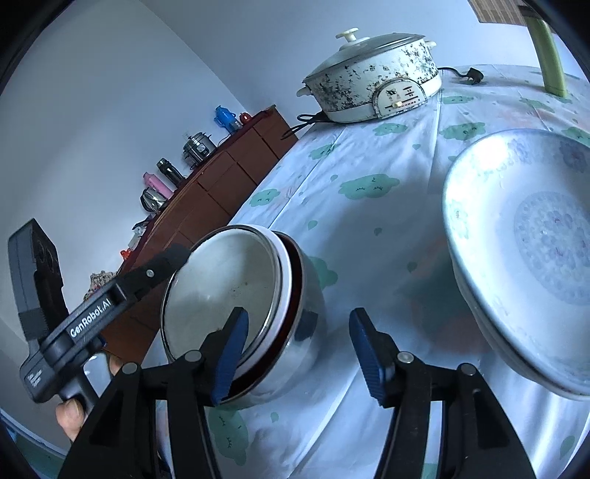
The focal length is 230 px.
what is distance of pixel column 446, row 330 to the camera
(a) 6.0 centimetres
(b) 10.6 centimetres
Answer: (b)
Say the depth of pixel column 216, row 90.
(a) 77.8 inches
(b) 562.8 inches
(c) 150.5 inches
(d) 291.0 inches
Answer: (a)
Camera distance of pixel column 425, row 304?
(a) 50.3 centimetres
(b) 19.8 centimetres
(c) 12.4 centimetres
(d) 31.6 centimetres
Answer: (c)
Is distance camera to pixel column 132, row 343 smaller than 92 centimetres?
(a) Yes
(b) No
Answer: (b)
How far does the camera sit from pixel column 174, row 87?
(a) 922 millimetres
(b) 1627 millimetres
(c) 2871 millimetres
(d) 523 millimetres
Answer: (b)
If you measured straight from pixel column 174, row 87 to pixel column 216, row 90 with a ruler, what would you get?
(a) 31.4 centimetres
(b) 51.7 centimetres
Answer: (b)
